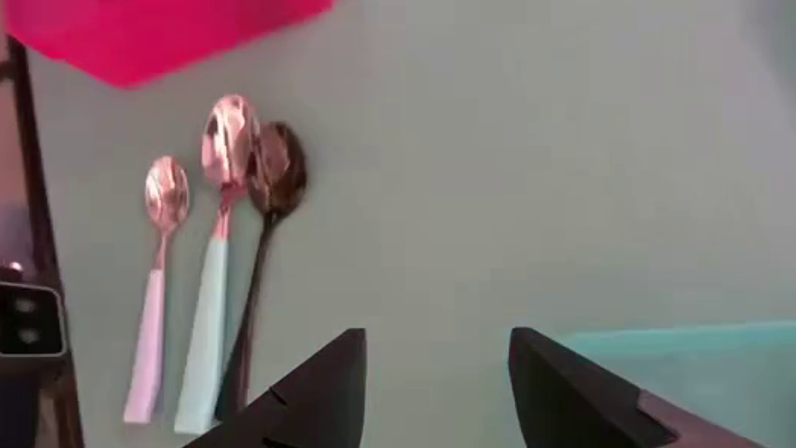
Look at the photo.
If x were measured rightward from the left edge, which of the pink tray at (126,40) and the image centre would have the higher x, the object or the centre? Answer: the centre
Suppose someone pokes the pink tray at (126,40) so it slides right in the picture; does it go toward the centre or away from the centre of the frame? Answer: toward the centre
